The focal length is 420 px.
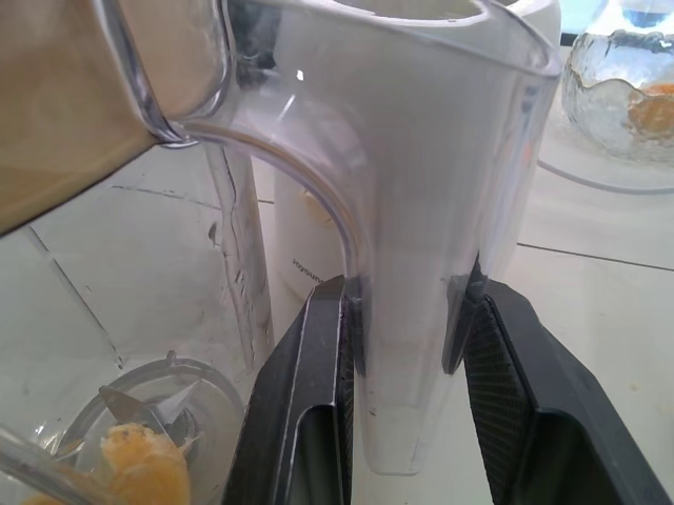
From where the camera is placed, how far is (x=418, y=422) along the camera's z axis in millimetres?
101

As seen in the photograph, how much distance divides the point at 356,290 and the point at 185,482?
0.303 feet

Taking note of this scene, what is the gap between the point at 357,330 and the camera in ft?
0.257

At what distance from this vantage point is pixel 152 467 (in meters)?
0.113

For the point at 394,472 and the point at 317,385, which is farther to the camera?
the point at 394,472

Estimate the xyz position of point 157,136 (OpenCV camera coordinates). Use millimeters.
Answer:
(-27, -18, 63)

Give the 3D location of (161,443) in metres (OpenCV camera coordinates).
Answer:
(-0.049, 0.055, 0.118)

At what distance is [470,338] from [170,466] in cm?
9.3

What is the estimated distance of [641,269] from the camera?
239 mm

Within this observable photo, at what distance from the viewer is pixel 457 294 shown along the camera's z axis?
2.85 inches

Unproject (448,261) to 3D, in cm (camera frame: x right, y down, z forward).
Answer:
(1.9, 0.2, 6.8)

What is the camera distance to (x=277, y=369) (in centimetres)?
6.4

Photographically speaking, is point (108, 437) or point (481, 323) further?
point (108, 437)

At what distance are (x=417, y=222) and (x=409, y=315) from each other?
0.058ft

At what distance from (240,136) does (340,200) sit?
19 millimetres

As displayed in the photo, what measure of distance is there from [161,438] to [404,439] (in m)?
0.070

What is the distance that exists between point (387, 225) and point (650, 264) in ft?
0.817

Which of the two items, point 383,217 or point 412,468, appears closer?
point 383,217

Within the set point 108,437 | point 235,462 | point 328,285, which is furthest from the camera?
point 108,437

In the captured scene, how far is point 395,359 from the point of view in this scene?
0.083 meters

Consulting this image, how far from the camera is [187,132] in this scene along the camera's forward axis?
6.5cm

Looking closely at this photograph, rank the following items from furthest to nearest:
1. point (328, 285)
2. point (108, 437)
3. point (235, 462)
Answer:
point (108, 437) > point (328, 285) > point (235, 462)

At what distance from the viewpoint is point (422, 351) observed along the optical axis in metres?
0.079
